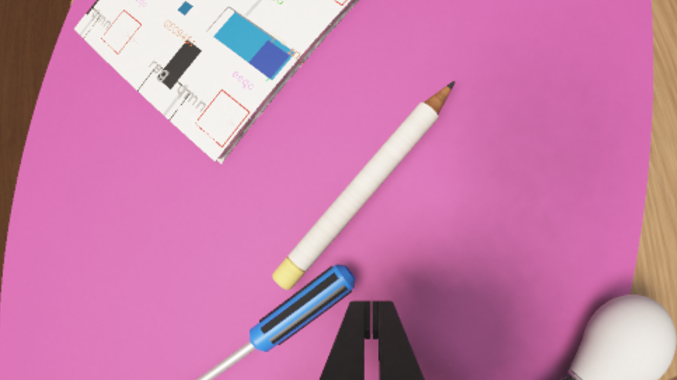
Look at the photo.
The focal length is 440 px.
Q1. How far off are the gripper fingertips from the bulb?
A1. 4.4 inches

Q2. tool tip to the screwdriver, in tool frame
A2. Left: 1.6 inches, down: 1.4 inches and forward: 0.9 inches

Q3. Relative to the TCP, is pixel (554, 31) off to the right? Yes or no?
A3. Yes

Q4. How far forward along the approach axis does pixel (450, 161) sit relative to the gripper's fingertips?
A4. 3.0 inches

